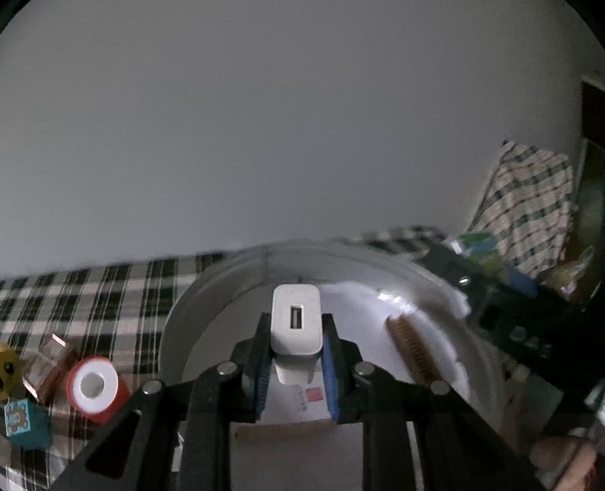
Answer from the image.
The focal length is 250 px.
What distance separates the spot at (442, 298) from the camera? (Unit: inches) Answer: 9.1 inches
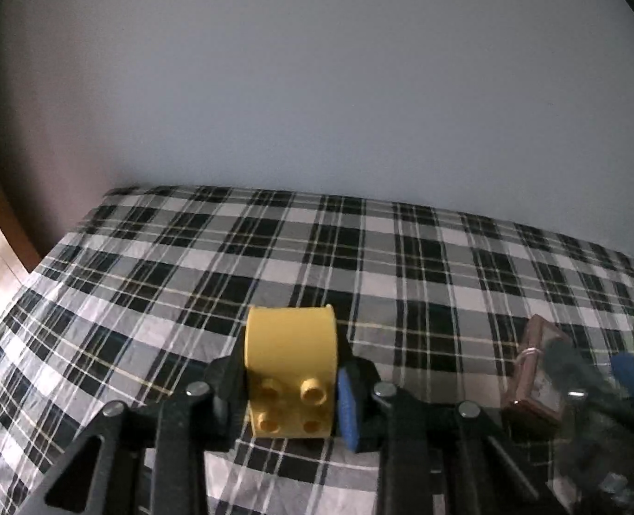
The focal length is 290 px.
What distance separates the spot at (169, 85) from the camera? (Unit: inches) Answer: 8.9 inches
